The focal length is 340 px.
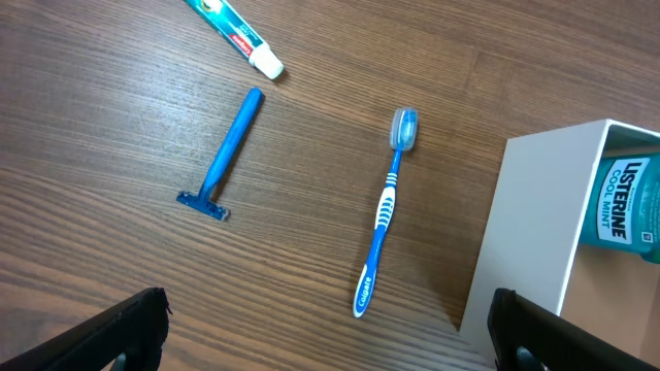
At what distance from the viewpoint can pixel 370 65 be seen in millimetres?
296

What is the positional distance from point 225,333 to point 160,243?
0.095 metres

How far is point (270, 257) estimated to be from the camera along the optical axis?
290 mm

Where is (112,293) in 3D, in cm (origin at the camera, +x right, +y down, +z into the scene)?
(-18.3, 9.0, 27.9)

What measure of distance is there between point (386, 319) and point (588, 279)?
7.73 inches

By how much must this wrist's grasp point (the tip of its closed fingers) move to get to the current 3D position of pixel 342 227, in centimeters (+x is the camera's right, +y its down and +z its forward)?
(1.2, 0.2, 19.9)

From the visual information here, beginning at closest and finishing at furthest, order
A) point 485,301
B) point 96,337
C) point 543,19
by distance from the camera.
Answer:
point 96,337, point 485,301, point 543,19

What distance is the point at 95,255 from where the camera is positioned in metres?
0.278

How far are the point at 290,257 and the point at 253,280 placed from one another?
0.038 metres

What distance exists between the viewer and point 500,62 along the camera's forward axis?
0.306 m

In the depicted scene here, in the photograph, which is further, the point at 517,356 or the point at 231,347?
the point at 231,347

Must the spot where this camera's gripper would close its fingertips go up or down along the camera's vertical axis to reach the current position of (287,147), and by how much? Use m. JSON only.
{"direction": "up", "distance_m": 0.067}

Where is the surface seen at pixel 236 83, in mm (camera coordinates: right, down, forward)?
(-80, -88, 287)

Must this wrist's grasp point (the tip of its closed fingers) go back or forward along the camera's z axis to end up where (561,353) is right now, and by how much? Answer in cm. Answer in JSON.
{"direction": "back", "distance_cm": 2.9}

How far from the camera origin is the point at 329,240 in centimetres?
29.4

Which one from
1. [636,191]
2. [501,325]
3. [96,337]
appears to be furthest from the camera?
[636,191]

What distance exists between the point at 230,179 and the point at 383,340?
19.6cm

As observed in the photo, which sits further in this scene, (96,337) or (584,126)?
(584,126)

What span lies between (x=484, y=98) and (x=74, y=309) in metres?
0.400

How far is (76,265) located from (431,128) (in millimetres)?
326

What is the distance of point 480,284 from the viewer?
28.8 centimetres

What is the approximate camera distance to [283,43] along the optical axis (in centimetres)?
29.0

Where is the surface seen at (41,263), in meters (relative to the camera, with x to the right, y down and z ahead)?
(-0.239, 0.064, 0.274)

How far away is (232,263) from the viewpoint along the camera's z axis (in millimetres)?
287

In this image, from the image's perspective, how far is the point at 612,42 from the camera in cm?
31.5

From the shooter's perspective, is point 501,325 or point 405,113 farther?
point 405,113

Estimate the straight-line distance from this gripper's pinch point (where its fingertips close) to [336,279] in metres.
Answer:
0.205
